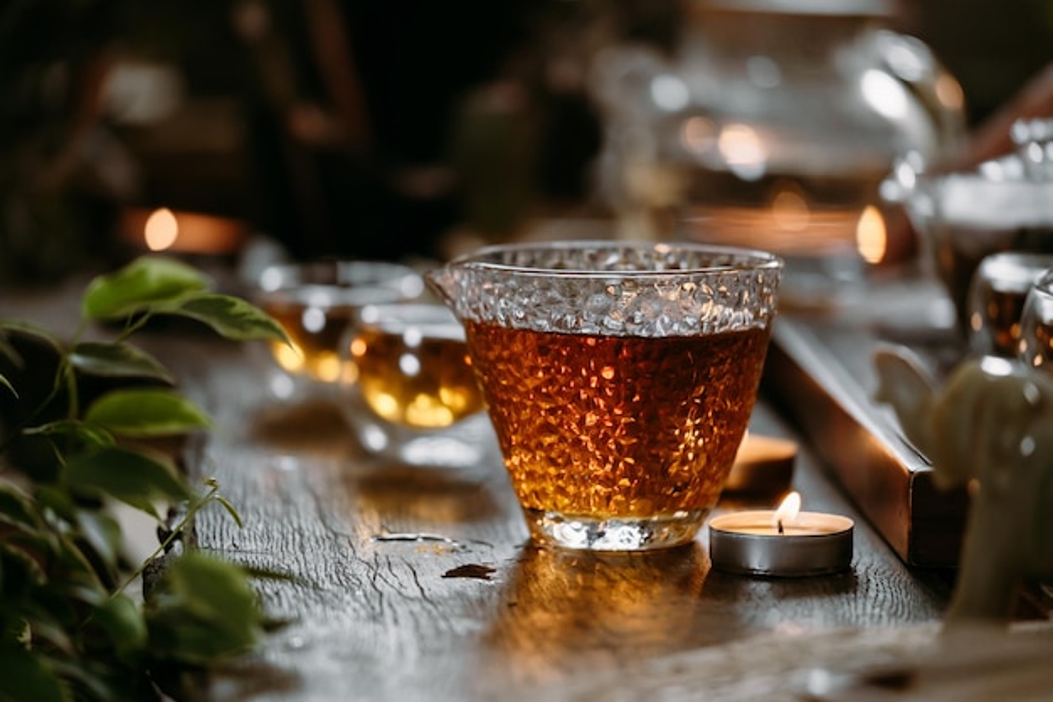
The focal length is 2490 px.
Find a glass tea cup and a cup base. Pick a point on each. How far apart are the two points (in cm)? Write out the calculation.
Glass tea cup: pixel (614, 379), depth ≈ 65.4 cm
Cup base: pixel (614, 531), depth ≈ 67.0 cm
Gap in the image plane ≈ 4.1 cm
Depth gap = 67.0 - 65.4 = 1.6 cm
Total distance = √(gap in the image plane² + depth gap²) = √(4.1² + 1.6²) = 4.4 cm
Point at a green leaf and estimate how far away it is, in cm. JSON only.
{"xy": [147, 413], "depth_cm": 62.2}
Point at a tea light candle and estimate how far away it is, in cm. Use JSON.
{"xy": [781, 541], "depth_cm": 65.1}
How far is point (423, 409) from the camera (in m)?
0.80
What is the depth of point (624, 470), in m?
0.66
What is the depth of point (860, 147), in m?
1.14
